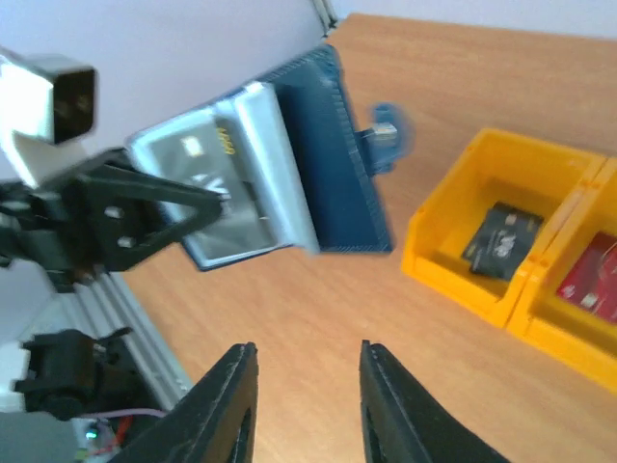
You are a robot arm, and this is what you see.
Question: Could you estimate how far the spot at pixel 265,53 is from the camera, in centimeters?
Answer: Estimated at 79.7 cm.

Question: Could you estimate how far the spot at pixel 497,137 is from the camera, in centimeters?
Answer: Estimated at 39.9 cm.

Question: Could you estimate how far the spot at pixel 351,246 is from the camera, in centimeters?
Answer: Estimated at 23.0 cm.

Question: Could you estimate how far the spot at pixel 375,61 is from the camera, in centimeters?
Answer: Estimated at 67.8 cm.

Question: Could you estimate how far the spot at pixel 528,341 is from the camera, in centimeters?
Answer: Estimated at 33.4 cm.

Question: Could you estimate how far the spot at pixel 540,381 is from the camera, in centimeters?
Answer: Estimated at 34.3 cm.

